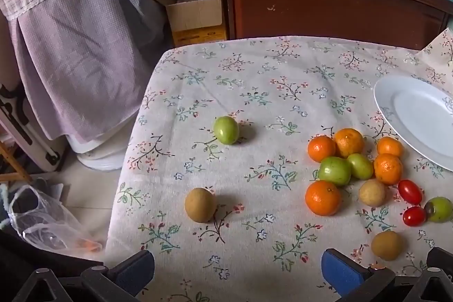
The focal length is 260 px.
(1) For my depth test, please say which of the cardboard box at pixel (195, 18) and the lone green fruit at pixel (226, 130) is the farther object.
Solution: The cardboard box
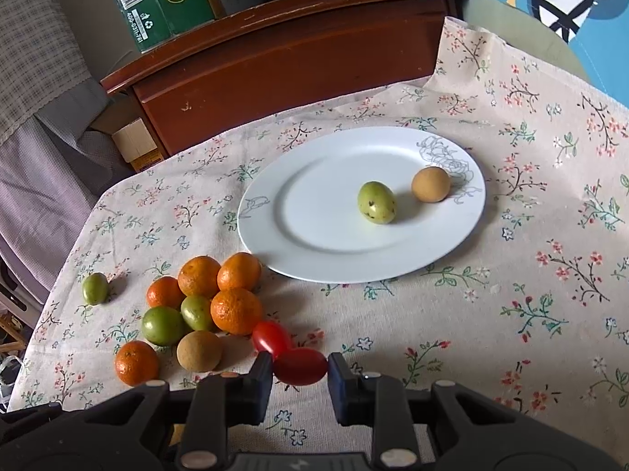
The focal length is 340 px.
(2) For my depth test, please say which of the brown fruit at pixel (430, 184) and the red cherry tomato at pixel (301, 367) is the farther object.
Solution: The brown fruit
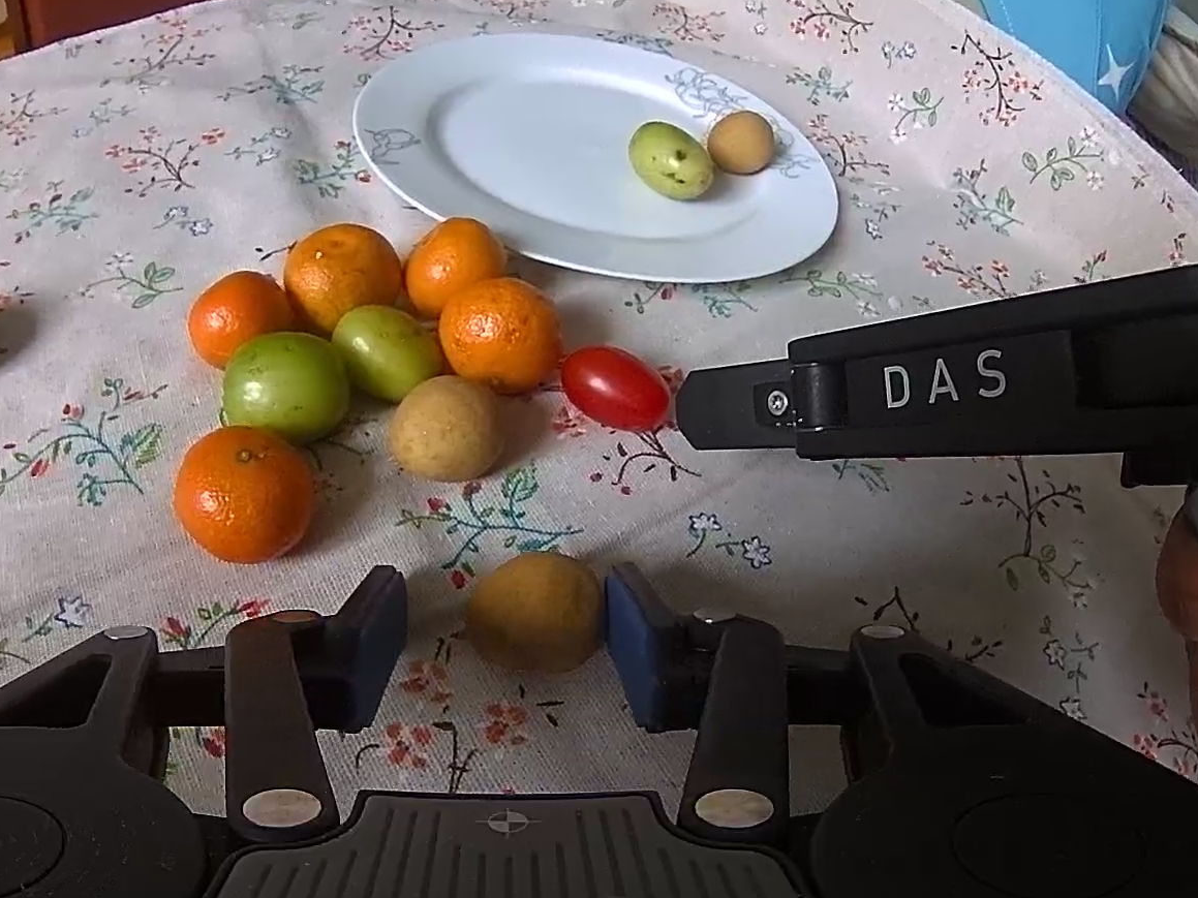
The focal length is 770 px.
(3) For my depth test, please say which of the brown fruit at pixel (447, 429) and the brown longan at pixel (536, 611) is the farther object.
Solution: The brown fruit
